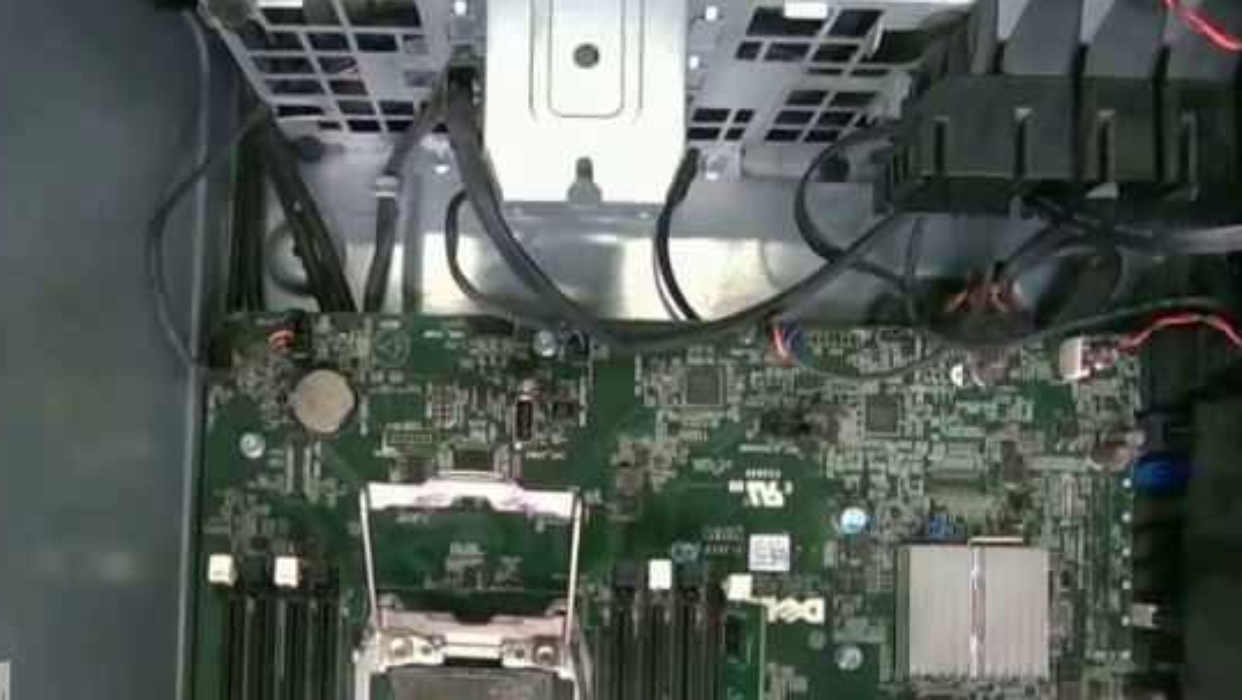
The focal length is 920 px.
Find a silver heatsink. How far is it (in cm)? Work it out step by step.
Position in the image: (973, 604)
Edges: (899, 613), (1049, 613)
Span in the image = 1049 - 899 = 150 px
Actual span ≈ 4.6 cm
Distance = focal length * actual span / span in the image = 920 * 4.6 / 150 = 28.2 cm
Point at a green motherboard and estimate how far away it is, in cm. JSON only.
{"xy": [767, 500], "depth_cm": 29.6}
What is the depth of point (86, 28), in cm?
22.0
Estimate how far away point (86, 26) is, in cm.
22.0
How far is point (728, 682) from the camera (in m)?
0.28
